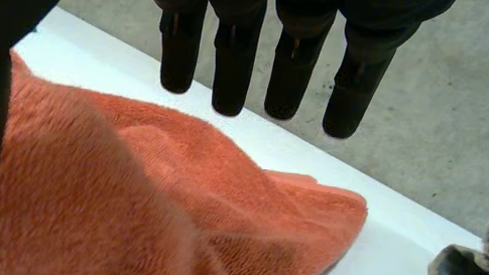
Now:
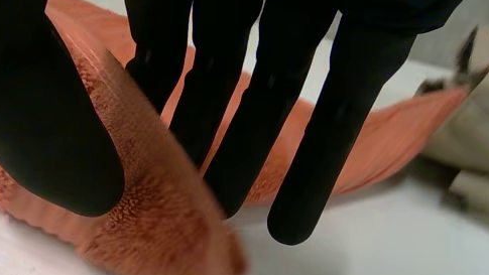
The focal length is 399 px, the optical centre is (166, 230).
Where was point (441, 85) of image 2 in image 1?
[470, 256]
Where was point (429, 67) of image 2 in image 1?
[446, 221]
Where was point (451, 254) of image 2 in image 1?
out of view
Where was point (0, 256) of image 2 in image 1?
out of view
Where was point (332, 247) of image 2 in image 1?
out of view
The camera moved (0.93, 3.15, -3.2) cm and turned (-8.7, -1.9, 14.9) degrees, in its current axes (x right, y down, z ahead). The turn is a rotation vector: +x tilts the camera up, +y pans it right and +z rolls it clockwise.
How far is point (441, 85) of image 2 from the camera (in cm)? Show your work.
Same point in image 1: (470, 256)
Lens distortion: small
With the camera's turn undone = (470, 256) rotated by (8.7, 1.9, -14.9) degrees = (485, 111)
Shift in x = 485 − 441 = 44 px
Pixels from centre = 485 − 166 = 319 px
Depth = (focal length × move right − pixels from centre × move ahead) / shift = (399 × 0.93 − 319 × (-3.2)) / 44 = (371.07 − (-1020.8)) / 44 = 1391.87 / 44 = 31.6 cm
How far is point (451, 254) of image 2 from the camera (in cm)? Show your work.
Same point in image 1: out of view, so can't triangulate
Depth by eye ≈ 20.1 cm
